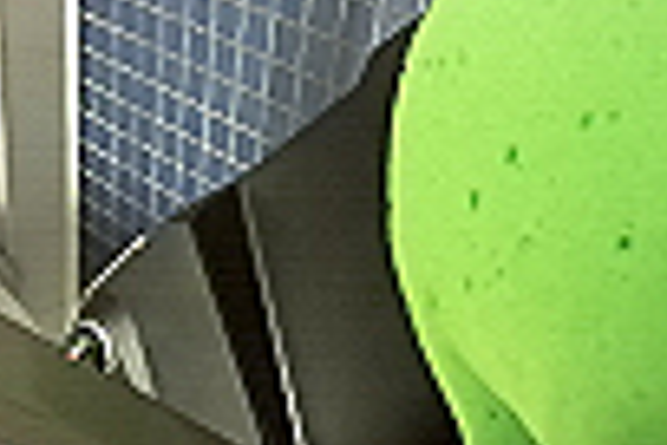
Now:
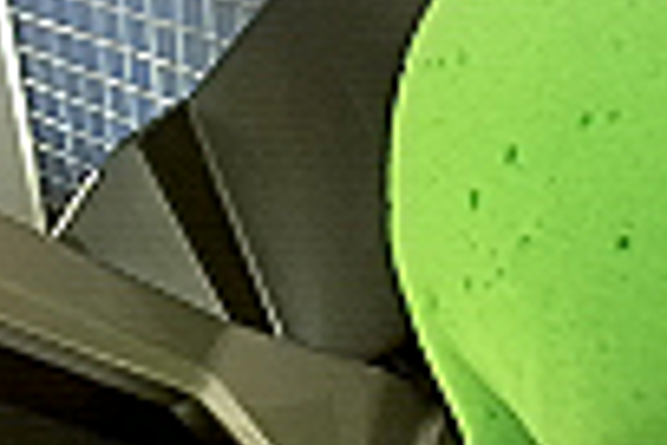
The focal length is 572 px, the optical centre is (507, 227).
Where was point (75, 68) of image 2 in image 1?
[129, 105]
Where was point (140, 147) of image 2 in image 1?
[188, 224]
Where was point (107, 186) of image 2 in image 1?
[150, 256]
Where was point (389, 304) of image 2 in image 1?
[407, 418]
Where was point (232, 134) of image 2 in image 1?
[276, 222]
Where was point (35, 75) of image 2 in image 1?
[91, 105]
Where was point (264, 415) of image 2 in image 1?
out of view
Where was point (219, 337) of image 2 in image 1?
out of view
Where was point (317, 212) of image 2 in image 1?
[349, 316]
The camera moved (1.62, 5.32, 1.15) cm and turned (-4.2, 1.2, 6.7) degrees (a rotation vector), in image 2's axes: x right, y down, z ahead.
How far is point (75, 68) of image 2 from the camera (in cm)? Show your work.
In image 1: (129, 105)
Lens distortion: small
With the camera's turn undone = (129, 105) rotated by (4.2, -1.2, -6.7) degrees = (91, 106)
Parallax in y = 106 - 68 = 38 px
Pixels from centre = 106 - 227 = -121 px
Depth = (focal length × move down - pixels from centre × move ahead) / parallax = (572 × 5.32 - (-121) × 1.15) / 38 = (3043.04 - (-139.15)) / 38 = 3182.19 / 38 = 83.7 cm
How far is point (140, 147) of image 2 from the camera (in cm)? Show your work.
In image 1: (188, 224)
Lens distortion: small
With the camera's turn undone = (188, 224) rotated by (4.2, -1.2, -6.7) degrees = (171, 220)
Parallax in y = 220 - 147 = 73 px
Pixels from centre = 220 - 227 = -7 px
Depth = (focal length × move down - pixels from centre × move ahead) / parallax = (572 × 5.32 - (-7) × 1.15) / 73 = (3043.04 - (-8.05)) / 73 = 3051.09 / 73 = 41.8 cm
